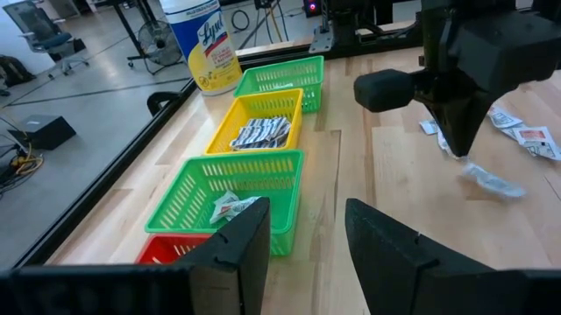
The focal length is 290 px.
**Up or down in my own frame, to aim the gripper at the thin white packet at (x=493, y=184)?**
down

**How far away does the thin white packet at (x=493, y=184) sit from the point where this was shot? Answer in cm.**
29.6 cm

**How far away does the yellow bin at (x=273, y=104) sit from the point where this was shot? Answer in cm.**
46.5 cm

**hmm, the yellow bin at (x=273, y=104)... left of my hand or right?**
left

